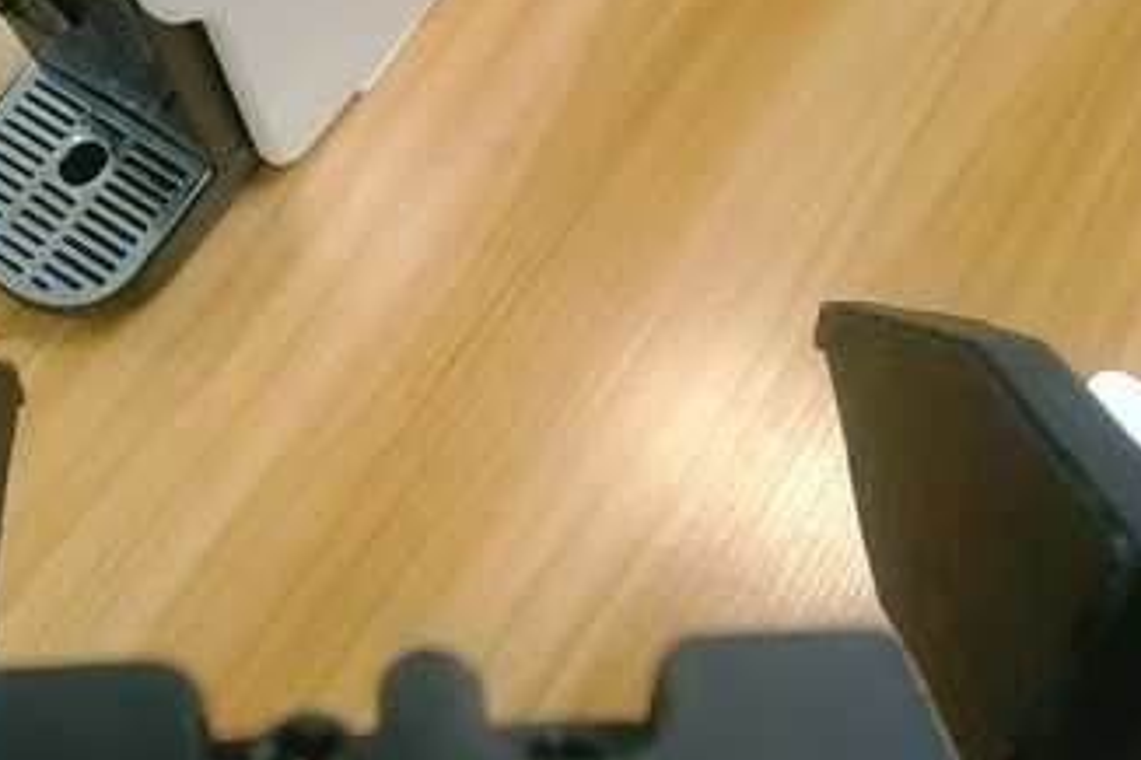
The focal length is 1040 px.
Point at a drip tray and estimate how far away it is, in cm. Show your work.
Location: (68, 194)
Edge pixels: (0, 284), (122, 113)
Apparent size = √((122 - 0)² + (284 - 113)²) = 210 px
Actual size ≈ 7.4 cm
Depth = focal length × actual size / apparent size = 1040 × 7.4 / 210 = 36.6 cm
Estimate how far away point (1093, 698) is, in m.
0.078
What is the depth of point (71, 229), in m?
0.359
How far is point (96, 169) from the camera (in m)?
0.372
